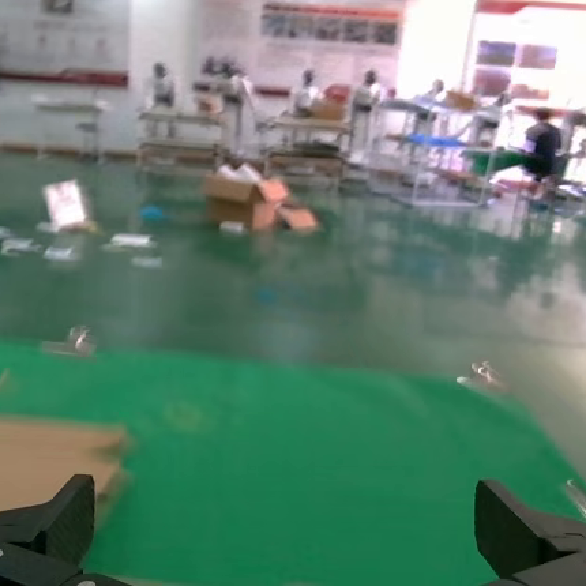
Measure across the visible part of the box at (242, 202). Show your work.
Physical span ≈ 58.3 cm
Edge pixels: (207, 199), (276, 206)
Apparent span = √((276 - 207)² + (206 - 199)²) = 69 px
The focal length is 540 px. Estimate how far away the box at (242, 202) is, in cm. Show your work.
Depth = focal length · physical span / apparent span = 540 · 58.3 / 69 = 456.3 cm
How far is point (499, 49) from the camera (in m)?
5.720
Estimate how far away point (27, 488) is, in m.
0.468
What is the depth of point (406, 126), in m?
6.092
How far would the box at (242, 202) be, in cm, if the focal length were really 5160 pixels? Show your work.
Depth = focal length · physical span / apparent span = 5160 · 58.3 / 69 = 4359.8 cm
